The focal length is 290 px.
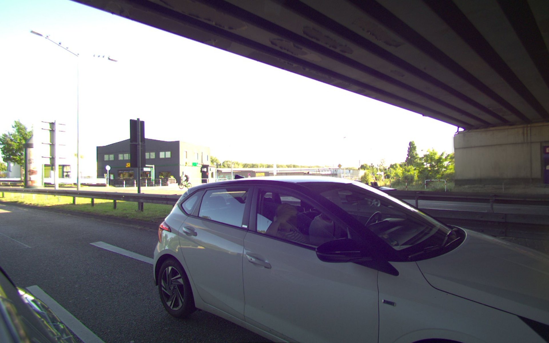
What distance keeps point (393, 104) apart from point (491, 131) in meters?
11.0

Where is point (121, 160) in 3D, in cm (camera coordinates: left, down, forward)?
(2679, -178, 5145)

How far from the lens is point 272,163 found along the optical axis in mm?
23145

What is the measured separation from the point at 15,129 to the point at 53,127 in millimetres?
31738

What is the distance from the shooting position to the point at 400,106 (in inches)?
587

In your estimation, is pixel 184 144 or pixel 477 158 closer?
pixel 477 158

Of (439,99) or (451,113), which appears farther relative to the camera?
(451,113)

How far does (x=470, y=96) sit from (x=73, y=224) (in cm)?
1954

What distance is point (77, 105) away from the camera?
63.1 feet

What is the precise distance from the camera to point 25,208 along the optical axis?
1464 centimetres

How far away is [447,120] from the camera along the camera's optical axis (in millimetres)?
18909

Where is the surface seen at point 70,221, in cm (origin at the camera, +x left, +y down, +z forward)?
(701, 172, 1001)

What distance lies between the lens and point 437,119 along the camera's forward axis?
18.4 m

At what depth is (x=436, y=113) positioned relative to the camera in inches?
669

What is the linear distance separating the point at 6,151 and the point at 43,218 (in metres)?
44.1

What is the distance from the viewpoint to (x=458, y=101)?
14231 mm

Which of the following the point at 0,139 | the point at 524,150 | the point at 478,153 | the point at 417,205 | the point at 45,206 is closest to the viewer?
the point at 417,205

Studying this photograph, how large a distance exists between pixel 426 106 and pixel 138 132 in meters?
15.5

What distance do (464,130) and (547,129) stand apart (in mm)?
4461

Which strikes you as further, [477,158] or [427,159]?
[427,159]

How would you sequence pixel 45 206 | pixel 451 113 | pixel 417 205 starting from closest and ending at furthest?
pixel 417 205
pixel 45 206
pixel 451 113

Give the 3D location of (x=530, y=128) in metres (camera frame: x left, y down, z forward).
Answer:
(-17.17, -2.71, 18.83)

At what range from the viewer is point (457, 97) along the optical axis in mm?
13579
